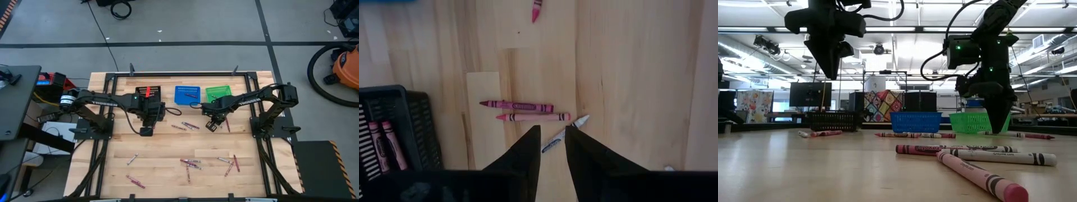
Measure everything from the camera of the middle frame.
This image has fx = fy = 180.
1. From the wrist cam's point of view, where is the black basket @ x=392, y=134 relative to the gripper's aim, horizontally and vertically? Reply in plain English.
You'd go 20.5 centimetres left and 6.6 centimetres down.
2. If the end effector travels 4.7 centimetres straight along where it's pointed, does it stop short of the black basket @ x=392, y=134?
yes
